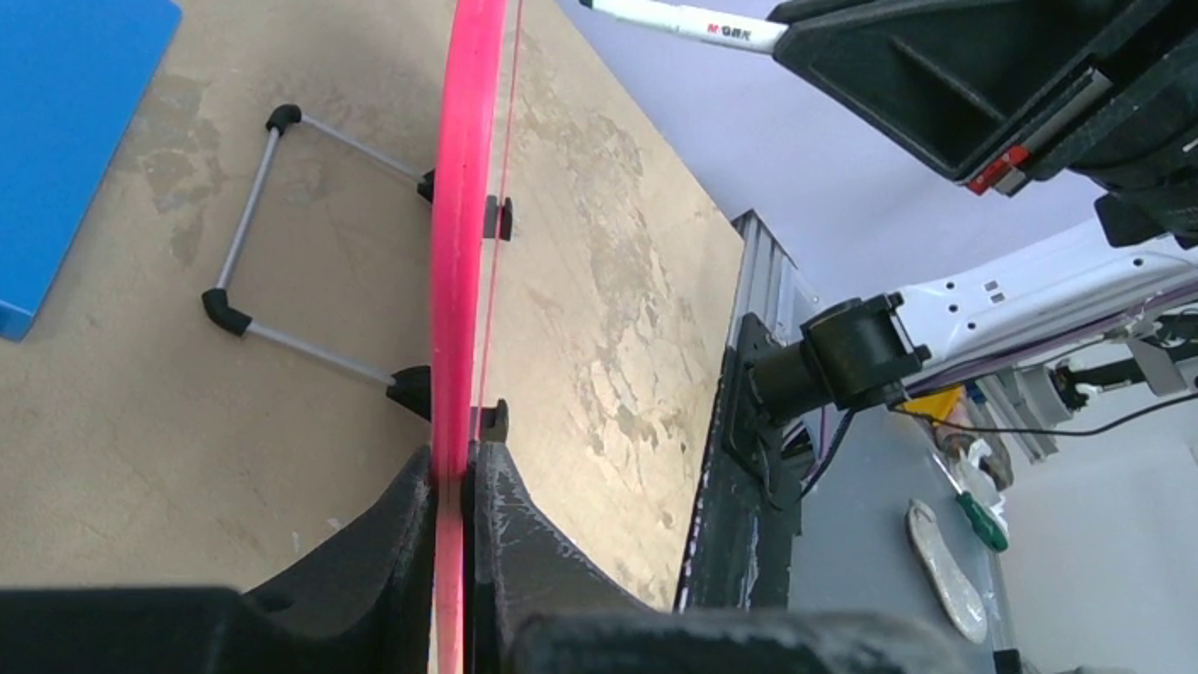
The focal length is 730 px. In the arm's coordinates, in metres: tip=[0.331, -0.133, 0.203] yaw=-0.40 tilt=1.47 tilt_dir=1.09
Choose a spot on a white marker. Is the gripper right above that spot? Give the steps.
White marker: at (746, 33)
Spot straight below the gripper: (149, 632)
Offset right in the picture ≈ 0.067 m
Offset up in the picture ≈ 0.154 m
Picture right, in the arm's axes = (cos(yaw), sin(yaw)) = (cos(-0.40), sin(-0.40)) = (0.921, -0.389)
Picture up, in the arm's axes = (-sin(yaw), cos(yaw)) = (0.389, 0.921)
Move = offset right × picture right + offset up × picture up = 0.067 × (0.921, -0.389) + 0.154 × (0.389, 0.921) = (0.122, 0.116) m
Goal = tip + move = (0.331, -0.133) + (0.122, 0.116) = (0.453, -0.017) m
Length of the move = √(0.122² + 0.116²) = 0.168 m
Lined up (within 0.02 m)? 0.168 ≥ 0.02, so no
